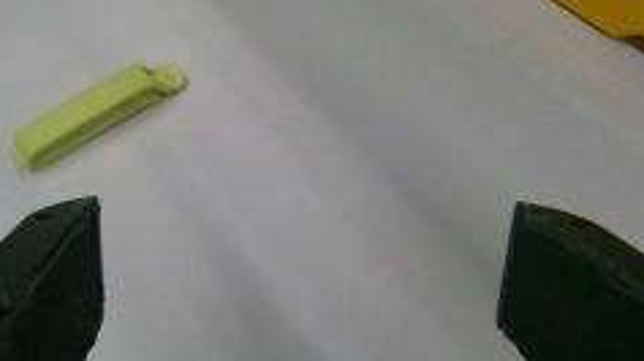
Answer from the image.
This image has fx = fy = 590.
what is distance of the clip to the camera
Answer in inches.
Roughly 8 inches.
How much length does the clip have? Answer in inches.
Roughly 3 inches at its longest.
